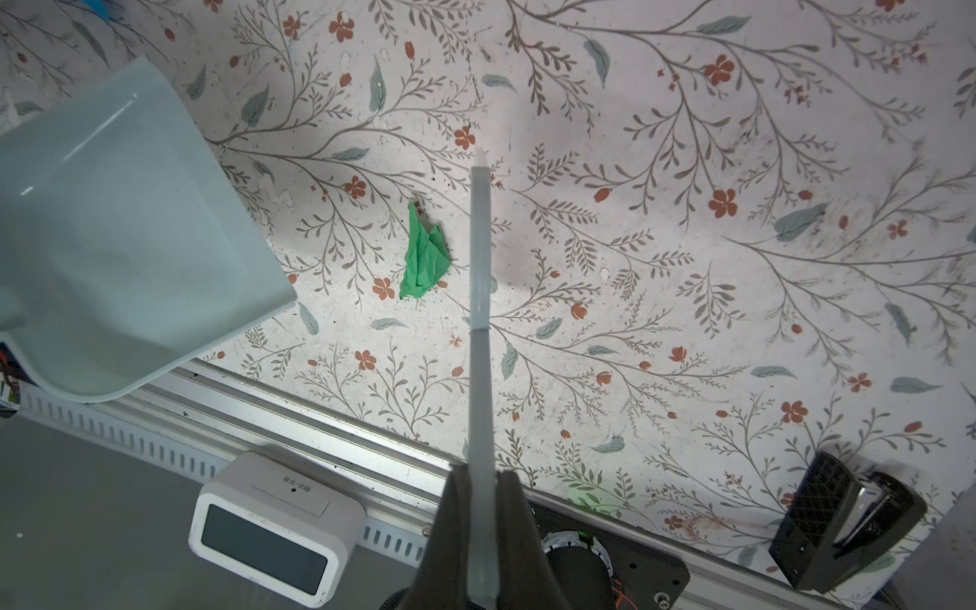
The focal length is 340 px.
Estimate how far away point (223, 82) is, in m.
0.25
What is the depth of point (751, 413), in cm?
26.4
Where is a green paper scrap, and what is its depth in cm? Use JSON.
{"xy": [428, 261], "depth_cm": 24.7}
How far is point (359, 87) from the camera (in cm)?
23.7
